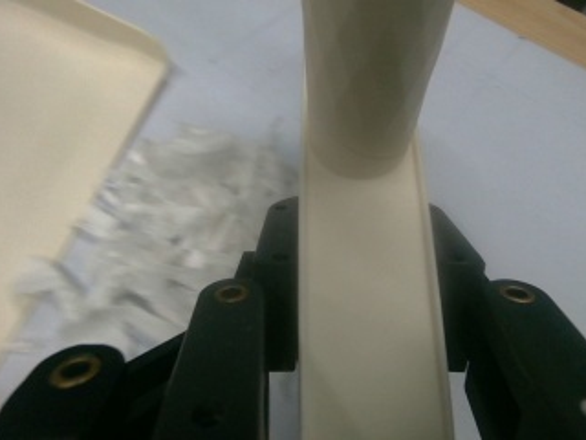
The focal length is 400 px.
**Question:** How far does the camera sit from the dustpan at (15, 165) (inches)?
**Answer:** Roughly 7.0 inches.

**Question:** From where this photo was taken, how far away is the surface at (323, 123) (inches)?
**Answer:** Roughly 3.4 inches.

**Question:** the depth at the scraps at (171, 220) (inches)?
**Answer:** Roughly 6.6 inches.

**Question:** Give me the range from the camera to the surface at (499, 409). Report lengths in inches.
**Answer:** Roughly 2.4 inches.

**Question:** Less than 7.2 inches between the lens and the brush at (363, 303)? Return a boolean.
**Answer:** True

